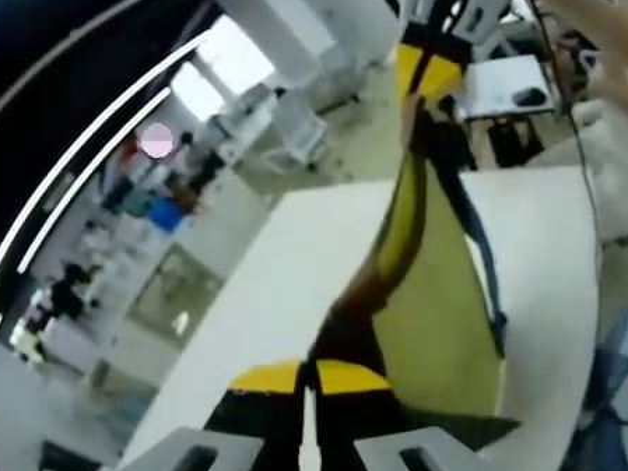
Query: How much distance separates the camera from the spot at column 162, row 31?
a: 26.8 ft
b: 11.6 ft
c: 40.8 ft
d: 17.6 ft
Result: b
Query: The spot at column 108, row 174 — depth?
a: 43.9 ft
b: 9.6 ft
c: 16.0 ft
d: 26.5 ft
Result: c
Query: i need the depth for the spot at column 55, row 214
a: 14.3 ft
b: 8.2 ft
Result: a
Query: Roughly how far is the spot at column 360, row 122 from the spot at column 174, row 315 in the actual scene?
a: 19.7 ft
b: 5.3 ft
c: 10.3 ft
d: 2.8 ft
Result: c
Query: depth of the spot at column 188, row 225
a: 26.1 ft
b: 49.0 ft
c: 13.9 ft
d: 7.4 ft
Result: d
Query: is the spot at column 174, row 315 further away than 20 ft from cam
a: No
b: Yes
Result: a
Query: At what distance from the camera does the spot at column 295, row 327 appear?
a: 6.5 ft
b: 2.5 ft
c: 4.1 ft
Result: b
